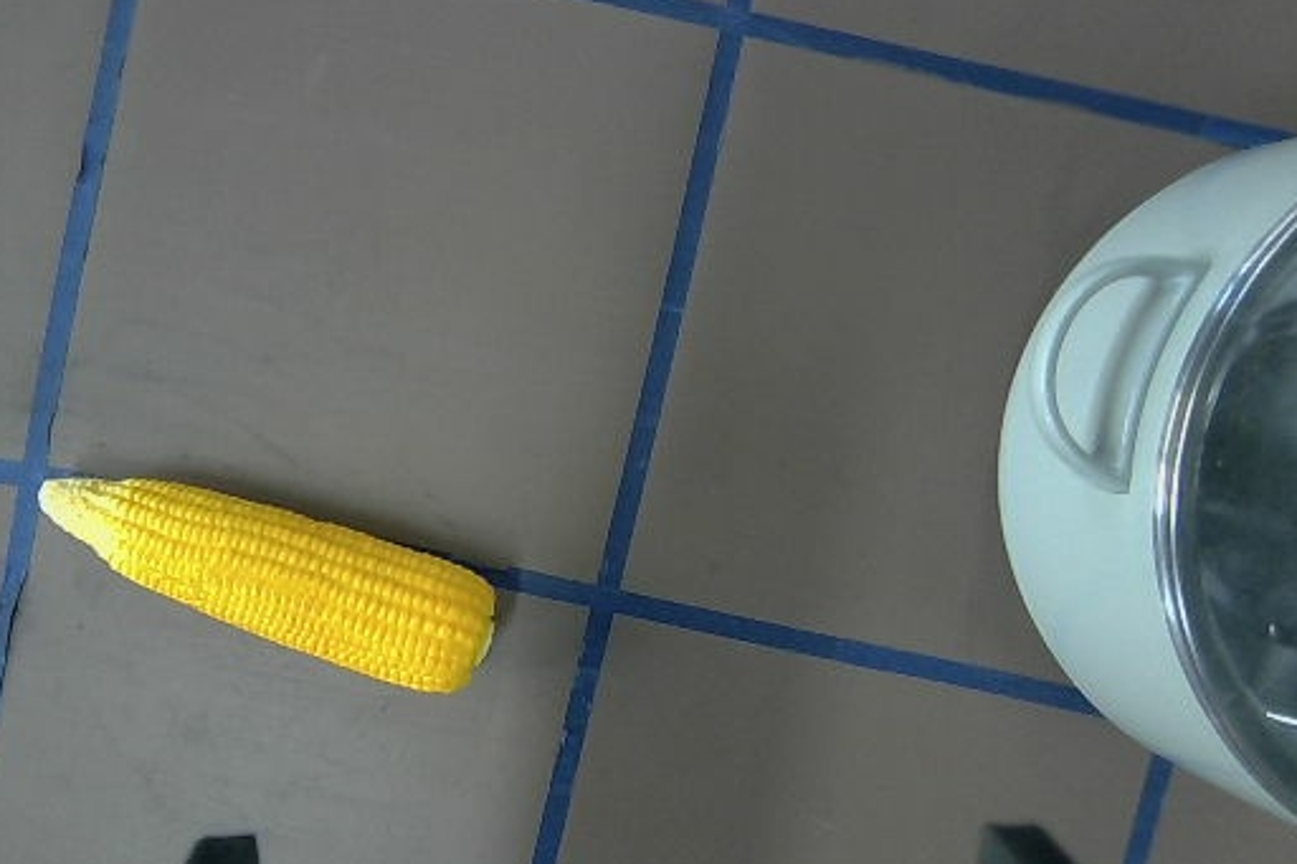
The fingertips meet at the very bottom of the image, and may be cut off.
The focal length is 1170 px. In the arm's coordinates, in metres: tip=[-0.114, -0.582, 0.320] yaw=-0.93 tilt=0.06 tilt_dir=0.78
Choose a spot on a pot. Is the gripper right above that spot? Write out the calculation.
Pot: at (1161, 432)
Going straight down, the gripper lands at: (556, 542)
Gap right in the picture ≈ 0.175 m
Gap up in the picture ≈ 0.049 m
Picture right, in the arm's axes = (cos(yaw), sin(yaw)) = (cos(-0.93), sin(-0.93)) = (0.598, -0.802)
Picture up, in the arm's axes = (-sin(yaw), cos(yaw)) = (0.802, 0.598)
Move = gap right * picture right + gap up * picture up = 0.175 * (0.598, -0.802) + 0.049 * (0.802, 0.598) = (0.144, -0.111) m
Target = tip + move = (-0.114, -0.582) + (0.144, -0.111) = (0.030, -0.693) m
Length of the move = sqrt(0.144^2 + (-0.111)^2) = 0.182 m
Lined up (within 0.02 m)? 0.182 >= 0.02, so no
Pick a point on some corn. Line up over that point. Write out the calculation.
Corn: at (391, 611)
Going straight down, the gripper lands at: (556, 542)
Gap right in the picture ≈ -0.063 m
Gap up in the picture ≈ -0.019 m
Picture right, in the arm's axes = (cos(yaw), sin(yaw)) = (cos(-0.93), sin(-0.93)) = (0.598, -0.802)
Picture up, in the arm's axes = (-sin(yaw), cos(yaw)) = (0.802, 0.598)
Move = gap right * picture right + gap up * picture up = -0.063 * (0.598, -0.802) + (-0.019) * (0.802, 0.598) = (-0.053, 0.039) m
Target = tip + move = (-0.114, -0.582) + (-0.053, 0.039) = (-0.167, -0.543) m
Length of the move = sqrt((-0.053)^2 + 0.039^2) = 0.066 m
Lined up before moving (within 0.02 m)? 0.066 >= 0.02, so no
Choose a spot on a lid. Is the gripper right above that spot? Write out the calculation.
Lid: at (1240, 485)
Going straight down, the gripper lands at: (556, 542)
Gap right in the picture ≈ 0.254 m
Gap up in the picture ≈ 0.025 m
Picture right, in the arm's axes = (cos(yaw), sin(yaw)) = (cos(-0.93), sin(-0.93)) = (0.598, -0.802)
Picture up, in the arm's axes = (-sin(yaw), cos(yaw)) = (0.802, 0.598)
Move = gap right * picture right + gap up * picture up = 0.254 * (0.598, -0.802) + 0.025 * (0.802, 0.598) = (0.172, -0.189) m
Target = tip + move = (-0.114, -0.582) + (0.172, -0.189) = (0.058, -0.771) m
Length of the move = sqrt(0.172^2 + (-0.189)^2) = 0.256 m
Lined up (within 0.02 m)? 0.256 >= 0.02, so no
